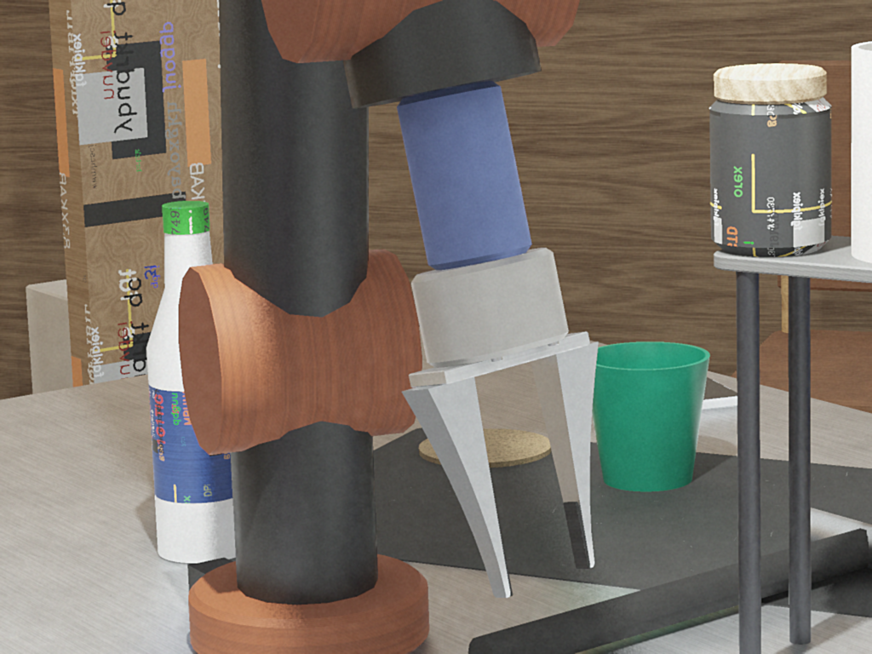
Query: What's the straight distance from the jar at pixel 771,160 over to the spot at pixel 431,339?
Result: 1.1 ft
Query: Range to the cup at pixel 648,413?
Result: 5.9 ft
Query: Which is further into the scene, the spot at pixel 757,427 or the spot at pixel 191,94?
Result: the spot at pixel 191,94
Query: Need depth of the jar at pixel 771,160 from the camera.
Result: 4.5 ft
Query: Work out how far the spot at pixel 431,339 is from the camera's viewpoint.
Result: 3.6 ft
